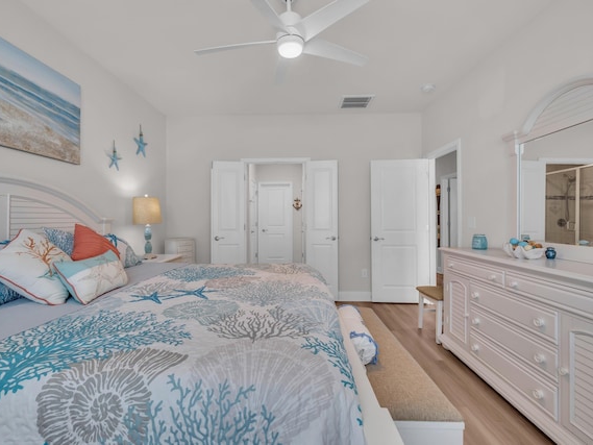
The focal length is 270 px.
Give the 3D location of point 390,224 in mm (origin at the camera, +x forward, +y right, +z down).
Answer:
(3817, 1272, 28)

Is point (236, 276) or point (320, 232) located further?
point (320, 232)

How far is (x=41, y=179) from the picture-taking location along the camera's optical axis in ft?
6.66

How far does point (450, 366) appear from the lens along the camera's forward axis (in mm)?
2235

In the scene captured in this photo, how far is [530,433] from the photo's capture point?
1.57 meters

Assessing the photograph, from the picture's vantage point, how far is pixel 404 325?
3.05m

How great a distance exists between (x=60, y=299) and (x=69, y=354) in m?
0.67

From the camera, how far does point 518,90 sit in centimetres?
227

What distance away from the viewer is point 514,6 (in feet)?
6.69

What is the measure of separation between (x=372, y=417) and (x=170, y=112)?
4196mm

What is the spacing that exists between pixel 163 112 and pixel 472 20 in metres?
3.64

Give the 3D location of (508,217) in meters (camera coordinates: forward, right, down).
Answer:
(2.37, 1.76, -0.04)

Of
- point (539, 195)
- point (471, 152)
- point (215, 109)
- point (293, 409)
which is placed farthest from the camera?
point (215, 109)

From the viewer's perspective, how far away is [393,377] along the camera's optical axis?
4.14ft

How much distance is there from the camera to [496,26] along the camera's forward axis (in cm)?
224

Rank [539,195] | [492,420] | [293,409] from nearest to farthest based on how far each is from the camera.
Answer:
[293,409], [492,420], [539,195]

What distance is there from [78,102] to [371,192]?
3347 millimetres

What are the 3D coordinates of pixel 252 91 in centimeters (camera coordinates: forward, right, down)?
(326, -53, -157)

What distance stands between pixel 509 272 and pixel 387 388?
47.3 inches

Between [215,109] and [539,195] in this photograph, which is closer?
[539,195]

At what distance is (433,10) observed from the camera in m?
2.04

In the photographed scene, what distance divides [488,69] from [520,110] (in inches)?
25.0

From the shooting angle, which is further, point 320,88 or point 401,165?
point 401,165
